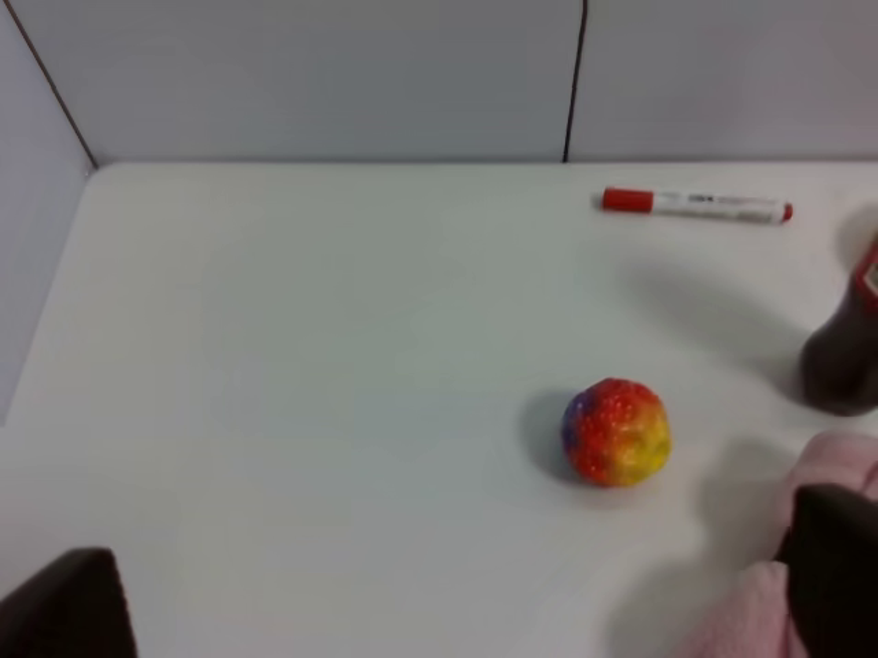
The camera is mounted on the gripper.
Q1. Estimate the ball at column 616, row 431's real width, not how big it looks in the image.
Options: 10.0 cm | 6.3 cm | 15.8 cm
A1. 6.3 cm

